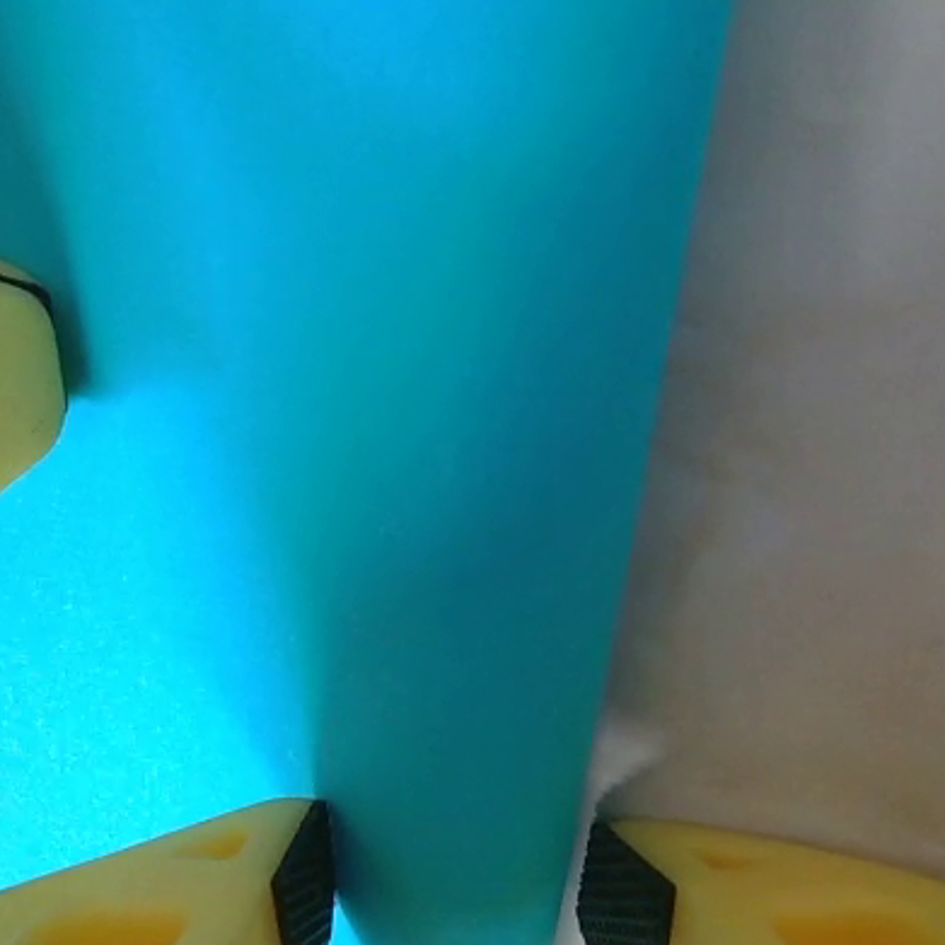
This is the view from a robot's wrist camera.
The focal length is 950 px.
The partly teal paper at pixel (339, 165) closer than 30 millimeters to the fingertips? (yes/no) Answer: No.
